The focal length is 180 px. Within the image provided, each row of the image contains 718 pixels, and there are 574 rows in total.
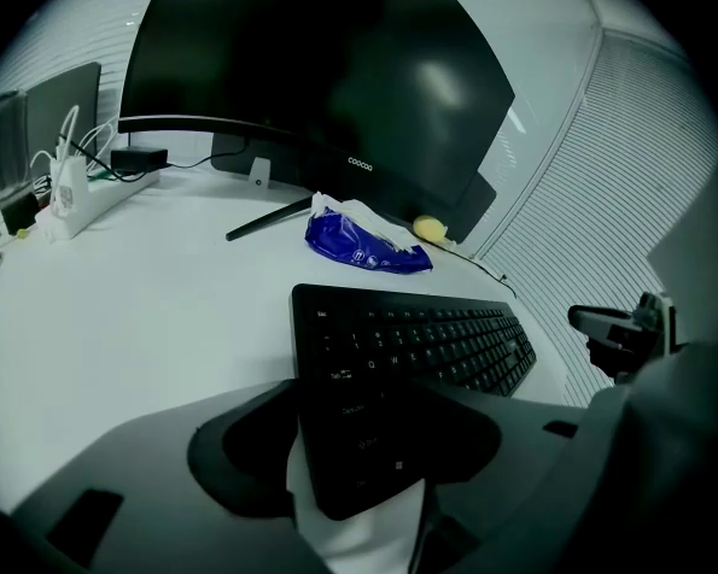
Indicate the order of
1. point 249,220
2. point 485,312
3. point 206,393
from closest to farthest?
point 206,393
point 485,312
point 249,220

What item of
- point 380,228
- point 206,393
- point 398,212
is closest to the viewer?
point 206,393

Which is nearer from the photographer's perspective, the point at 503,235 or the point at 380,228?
the point at 380,228

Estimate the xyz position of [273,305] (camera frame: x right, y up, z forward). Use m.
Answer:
(-0.072, -0.016, 0.144)

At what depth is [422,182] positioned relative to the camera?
0.323 metres

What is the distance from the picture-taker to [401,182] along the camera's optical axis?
301 millimetres

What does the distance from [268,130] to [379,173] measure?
175 millimetres

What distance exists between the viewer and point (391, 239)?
261 millimetres

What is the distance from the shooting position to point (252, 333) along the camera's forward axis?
0.118 meters

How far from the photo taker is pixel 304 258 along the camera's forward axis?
0.686 ft

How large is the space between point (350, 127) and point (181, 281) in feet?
0.868

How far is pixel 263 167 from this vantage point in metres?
0.301

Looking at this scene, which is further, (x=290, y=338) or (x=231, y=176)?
(x=231, y=176)

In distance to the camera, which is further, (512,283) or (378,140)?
(512,283)

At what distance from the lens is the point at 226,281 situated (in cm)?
13.8

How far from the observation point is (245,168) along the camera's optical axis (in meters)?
0.295

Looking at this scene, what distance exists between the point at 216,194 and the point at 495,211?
3.036 feet

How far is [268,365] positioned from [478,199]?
28.09 inches

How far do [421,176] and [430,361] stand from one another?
331mm

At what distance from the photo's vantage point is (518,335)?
8.17 inches

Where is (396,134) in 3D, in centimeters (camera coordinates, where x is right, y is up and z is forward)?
(5.9, 23.4, 23.1)

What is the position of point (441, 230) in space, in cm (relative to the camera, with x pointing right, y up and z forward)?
(22.8, 15.6, 47.5)

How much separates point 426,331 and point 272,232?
21.4cm
